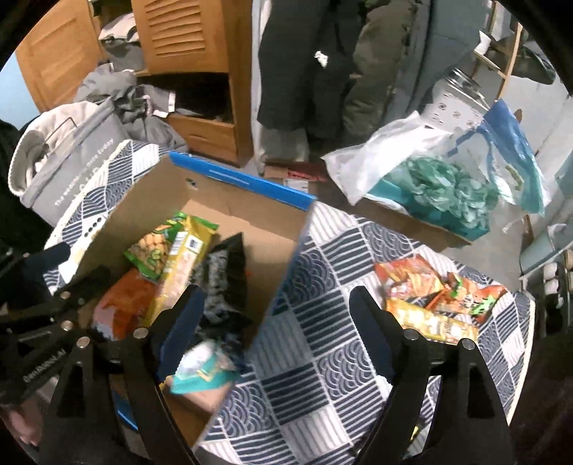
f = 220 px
Is it more than 60 centimeters from the camera to the spot at pixel [149, 201]? nope
How far off is the spot at pixel [285, 232] from whoever took this picture? A rough figure will do. around 31 centimeters
Compute the depth of the spot at pixel [300, 101] in camera coordinates. A rough figure will do. around 44 centimeters
Estimate the true distance between the spot at pixel [453, 149] and the spot at pixel [300, 101]. A rough figure will do. around 40 centimeters
Tell me the distance from the viewpoint to the spot at pixel [331, 279]. A rough figure will do. around 29 centimeters
How much distance lies between the spot at pixel [149, 201] and the spot at pixel [331, 279], point to point? A rough figure will do. around 28 centimeters
Between the spot at pixel [408, 62] and the spot at pixel [453, 149], which is further from where the shot was taken? the spot at pixel [453, 149]
What's the as-the-crow-flies distance from the spot at pixel [408, 62] to the spot at pixel [285, 232]? A rough figure will do. around 40 centimeters
